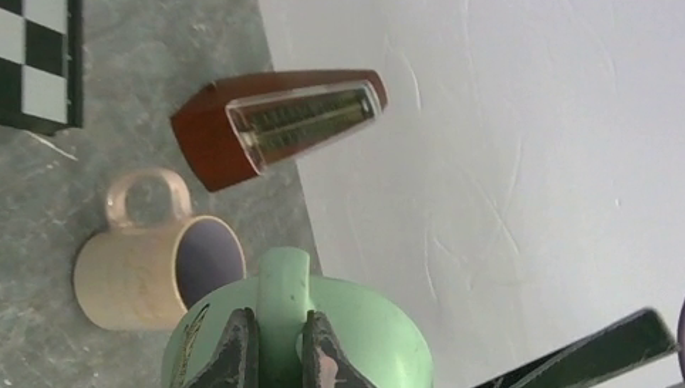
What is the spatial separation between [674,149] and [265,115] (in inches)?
16.90

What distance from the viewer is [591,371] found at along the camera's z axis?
26.9cm

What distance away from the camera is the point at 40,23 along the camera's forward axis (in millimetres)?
447

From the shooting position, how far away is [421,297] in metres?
0.83

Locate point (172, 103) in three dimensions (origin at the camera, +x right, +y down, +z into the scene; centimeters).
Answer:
(-17.3, -9.1, 61.6)

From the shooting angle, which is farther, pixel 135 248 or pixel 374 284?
pixel 374 284

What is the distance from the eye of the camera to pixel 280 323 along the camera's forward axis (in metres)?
0.12

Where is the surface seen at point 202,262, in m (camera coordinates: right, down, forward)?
(-0.119, 0.058, 0.510)

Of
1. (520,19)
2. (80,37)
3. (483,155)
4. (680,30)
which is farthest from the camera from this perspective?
(483,155)

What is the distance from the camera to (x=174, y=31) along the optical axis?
2.082ft

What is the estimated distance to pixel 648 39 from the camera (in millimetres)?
664

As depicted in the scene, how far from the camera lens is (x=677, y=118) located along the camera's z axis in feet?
2.19

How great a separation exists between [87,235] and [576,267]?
1.792 feet

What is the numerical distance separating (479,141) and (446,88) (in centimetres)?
7.4

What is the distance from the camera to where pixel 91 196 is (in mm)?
511

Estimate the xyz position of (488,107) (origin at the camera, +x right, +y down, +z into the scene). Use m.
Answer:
(0.167, -0.099, 0.741)

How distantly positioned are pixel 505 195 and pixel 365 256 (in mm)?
204

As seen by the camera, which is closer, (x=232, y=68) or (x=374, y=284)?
(x=232, y=68)

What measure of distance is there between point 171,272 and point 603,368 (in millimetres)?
282

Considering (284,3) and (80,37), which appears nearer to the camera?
(80,37)

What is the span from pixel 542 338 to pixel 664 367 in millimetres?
134

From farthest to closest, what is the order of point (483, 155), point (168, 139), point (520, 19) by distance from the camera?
point (483, 155) > point (520, 19) > point (168, 139)

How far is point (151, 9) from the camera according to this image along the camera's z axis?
61.0cm
